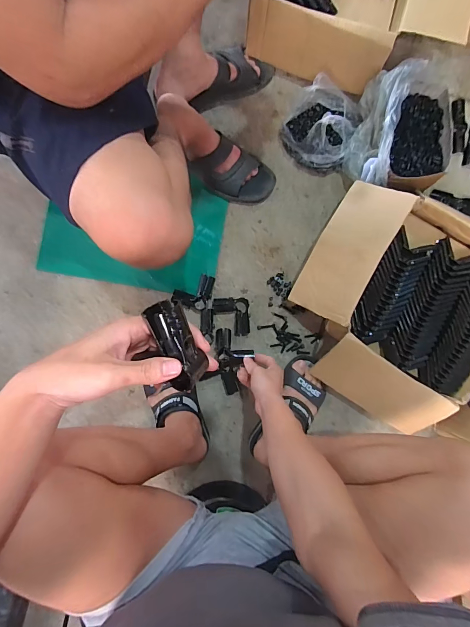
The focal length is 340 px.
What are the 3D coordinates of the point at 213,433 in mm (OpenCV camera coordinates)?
(-50, 274, 770)

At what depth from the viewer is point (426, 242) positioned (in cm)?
70.6

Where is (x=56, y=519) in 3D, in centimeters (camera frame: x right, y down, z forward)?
(-18.5, 21.3, 35.0)

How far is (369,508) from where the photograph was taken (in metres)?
0.46

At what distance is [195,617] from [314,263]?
1.900 feet

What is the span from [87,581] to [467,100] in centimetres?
118.1

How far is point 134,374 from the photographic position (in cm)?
28.9

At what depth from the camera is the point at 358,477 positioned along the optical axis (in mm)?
498

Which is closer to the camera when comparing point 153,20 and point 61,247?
point 153,20

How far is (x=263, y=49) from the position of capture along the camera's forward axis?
768 mm

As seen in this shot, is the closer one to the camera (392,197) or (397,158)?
(392,197)

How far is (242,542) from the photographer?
19.71 inches

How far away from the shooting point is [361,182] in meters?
0.71

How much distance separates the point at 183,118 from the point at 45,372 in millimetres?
533

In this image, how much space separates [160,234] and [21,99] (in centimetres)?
25.3

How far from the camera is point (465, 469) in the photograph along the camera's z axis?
0.40m

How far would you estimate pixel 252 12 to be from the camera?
2.301 ft

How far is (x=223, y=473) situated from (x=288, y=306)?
408 mm

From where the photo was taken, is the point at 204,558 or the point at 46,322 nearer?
the point at 204,558

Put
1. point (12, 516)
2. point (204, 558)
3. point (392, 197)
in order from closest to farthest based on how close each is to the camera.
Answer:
1. point (12, 516)
2. point (204, 558)
3. point (392, 197)

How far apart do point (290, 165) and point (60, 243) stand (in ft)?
1.84

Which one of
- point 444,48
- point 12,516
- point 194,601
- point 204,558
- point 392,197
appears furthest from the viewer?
point 444,48

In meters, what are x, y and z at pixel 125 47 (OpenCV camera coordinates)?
(-0.117, -0.283, 0.359)
